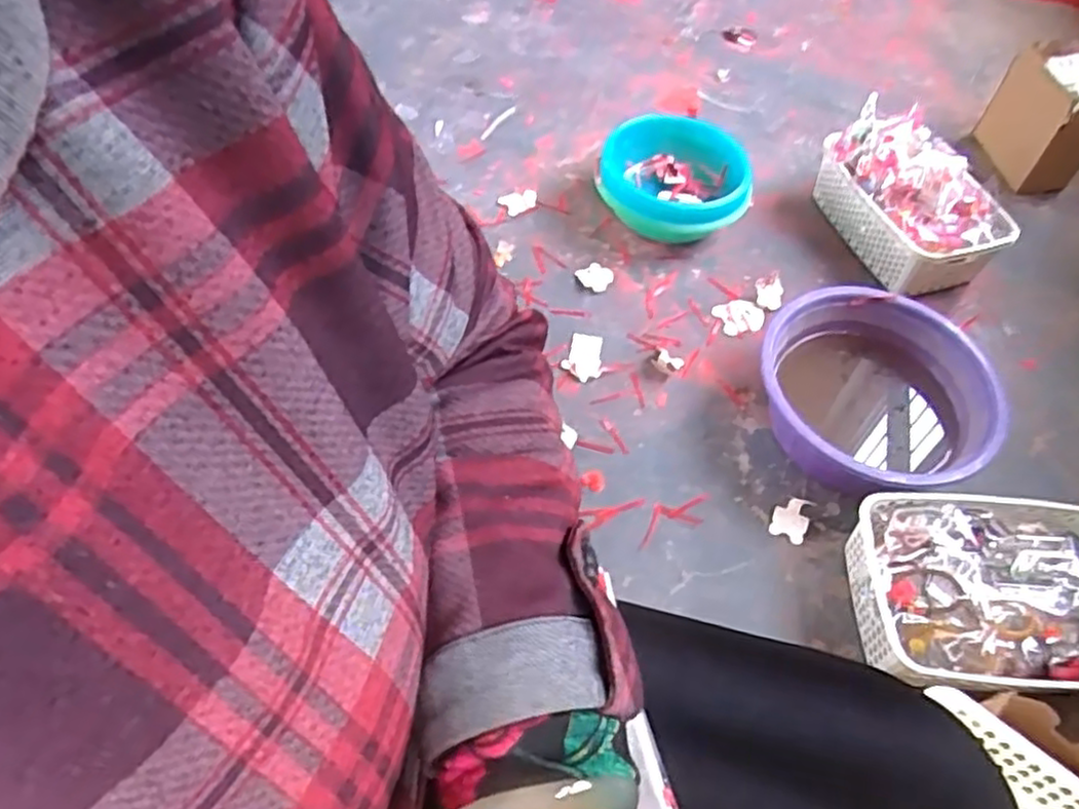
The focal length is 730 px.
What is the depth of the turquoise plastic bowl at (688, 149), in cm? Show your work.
Opposite edges: (594, 178), (753, 178)
Physical size: about 24.7 cm
Apparent size = 753 - 594 = 159 px
Distance from the camera = focal length * physical size / apparent size = 730 * 24.7 / 159 = 113.4 cm
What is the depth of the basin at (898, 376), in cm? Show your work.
Opposite edges: (763, 388), (1004, 390)
Physical size: about 30.1 cm
Apparent size = sqrt((1004 - 763)^2 + (390 - 388)^2) = 241 px
Distance from the camera = focal length * physical size / apparent size = 730 * 30.1 / 241 = 91.2 cm
